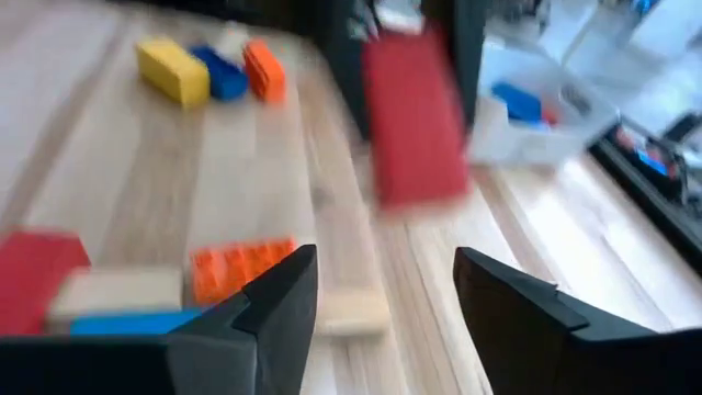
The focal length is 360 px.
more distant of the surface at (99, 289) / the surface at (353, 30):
surface at (99, 289)
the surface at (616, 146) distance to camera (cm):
180.0
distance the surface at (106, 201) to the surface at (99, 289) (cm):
7.7
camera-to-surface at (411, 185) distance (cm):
11.1
